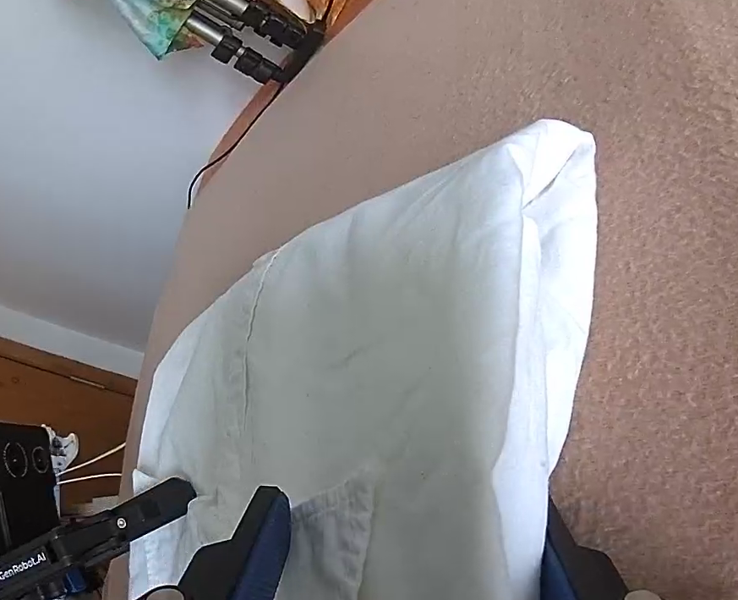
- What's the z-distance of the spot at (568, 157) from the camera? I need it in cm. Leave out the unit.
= 14.1
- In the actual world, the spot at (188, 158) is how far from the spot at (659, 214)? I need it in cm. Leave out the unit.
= 67.5
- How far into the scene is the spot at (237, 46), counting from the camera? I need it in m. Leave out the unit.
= 0.430
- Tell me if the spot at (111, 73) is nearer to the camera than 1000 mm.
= yep
